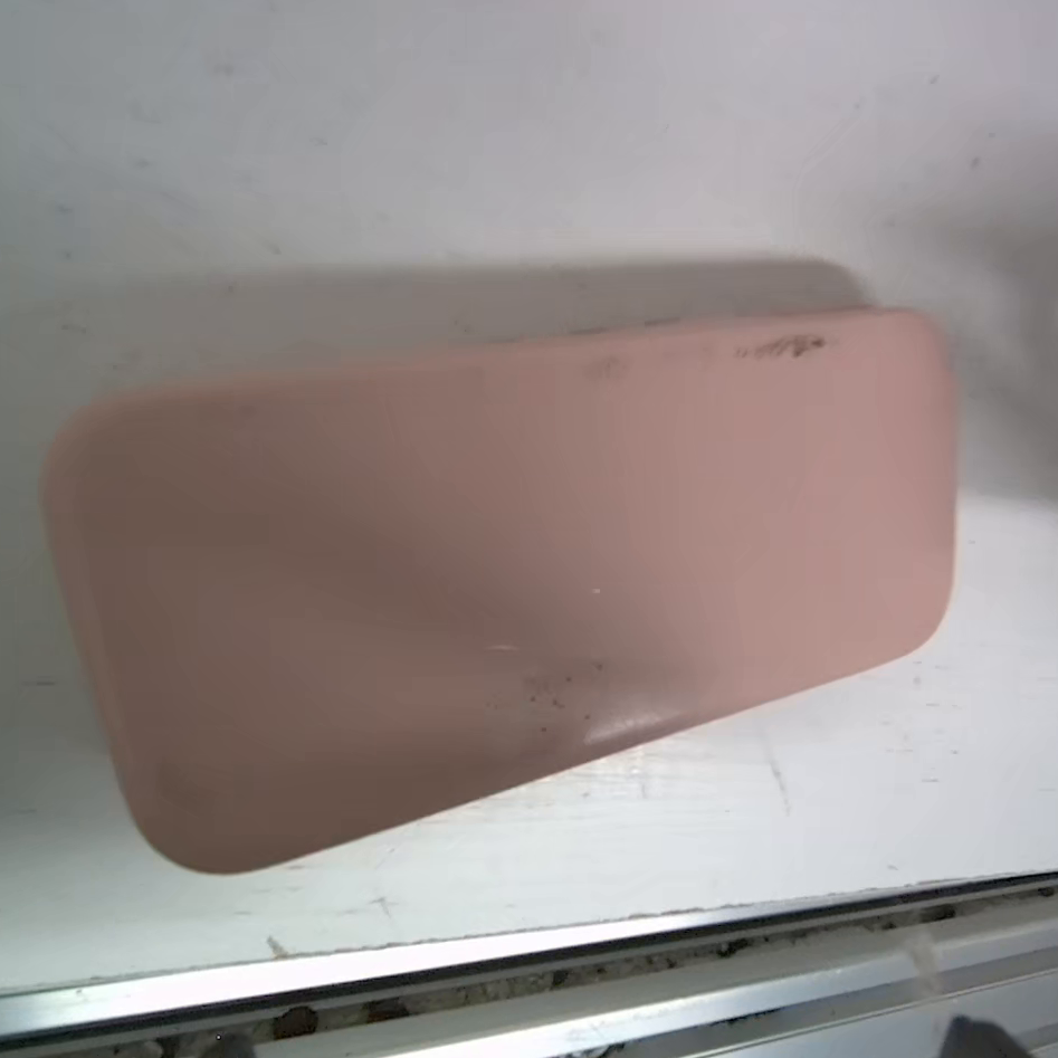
Q1. the case at [494, 581] how wide
Answer in centimetres.
A1. 7.2

Q2. the aluminium rail at [600, 997] or the case at [494, 581] nearer to camera
A2. case

Q3. How long is the case at [494, 581] physically, in centimetres?
A3. 16.6

